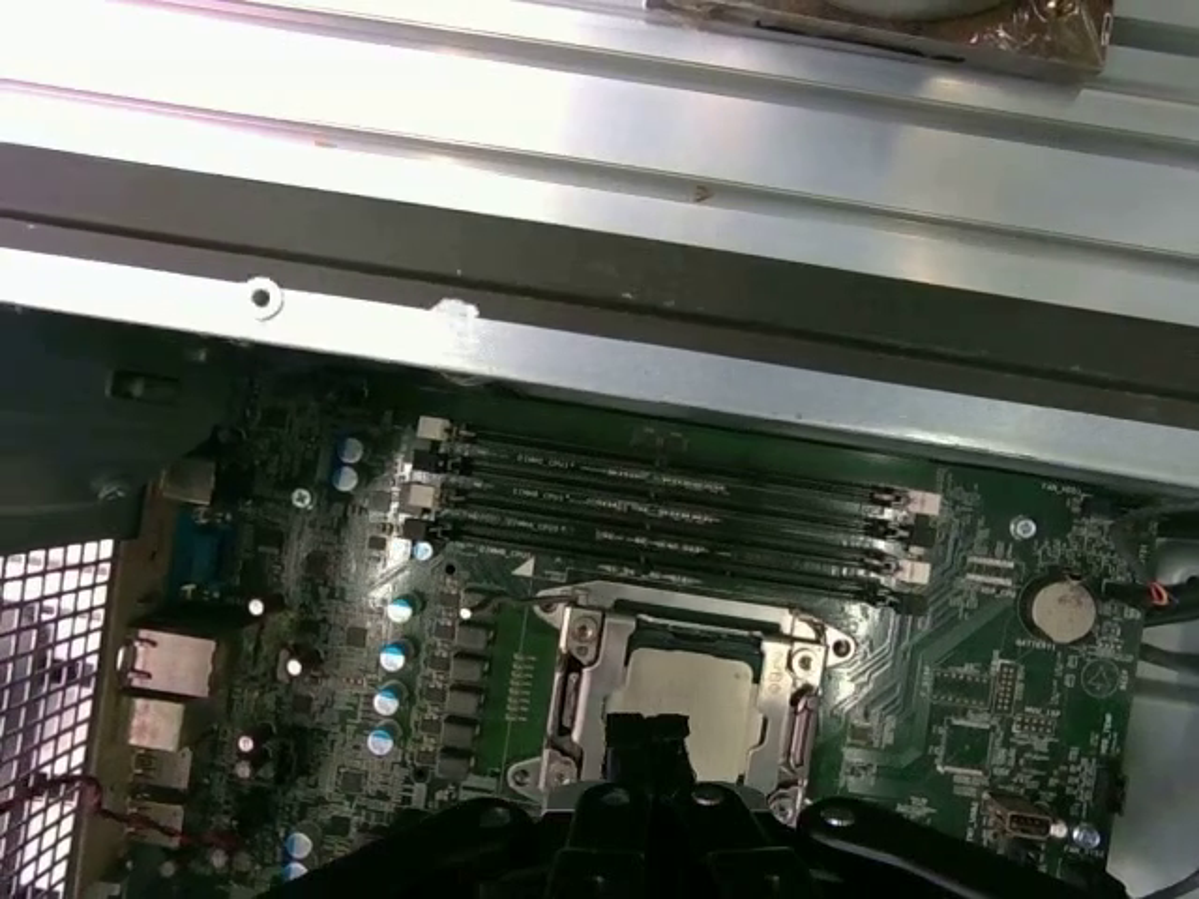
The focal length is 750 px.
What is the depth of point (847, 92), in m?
0.260
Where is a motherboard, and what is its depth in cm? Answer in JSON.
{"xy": [431, 572], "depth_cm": 23.5}
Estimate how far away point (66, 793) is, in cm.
19.3
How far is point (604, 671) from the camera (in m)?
0.228
